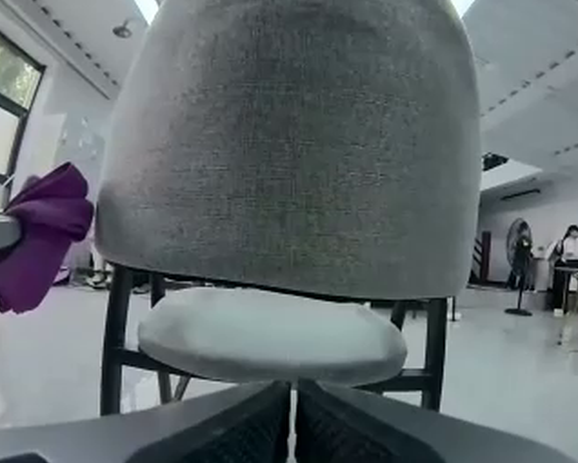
Question: Find the real distance, not the image one, between the seat at (273, 333) and the surface at (411, 198).
Answer: My estimate is 236 millimetres.

Question: Camera-to-seat at (273, 333) range?
Answer: Its depth is about 331 millimetres.

Question: What distance is there between the surface at (502, 69) and the surface at (457, 57)?
Answer: Around 3708 millimetres.

Question: How much greater is the camera distance to the surface at (553, 191) than to the surface at (411, 198)?
Answer: Depth difference is 4348 millimetres.

Question: camera distance: the surface at (79, 73) less than the surface at (266, 157)? Answer yes or no.
Answer: No

Question: I'm checking: the surface at (75, 213) further than 100 millimetres from the camera? Answer yes or no.
Answer: Yes

Question: Distance of the surface at (457, 57) from the lens?
Answer: The depth is 179 millimetres.

Question: Give an estimate of the distance between the surface at (553, 191) and the surface at (75, 213).
Answer: Close to 7381 millimetres.

